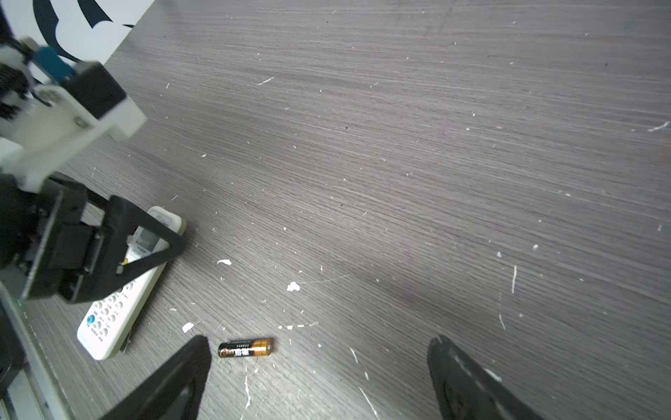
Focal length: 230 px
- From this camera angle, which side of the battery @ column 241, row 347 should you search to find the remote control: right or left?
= left
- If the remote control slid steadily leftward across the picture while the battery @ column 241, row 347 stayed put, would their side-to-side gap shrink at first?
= no
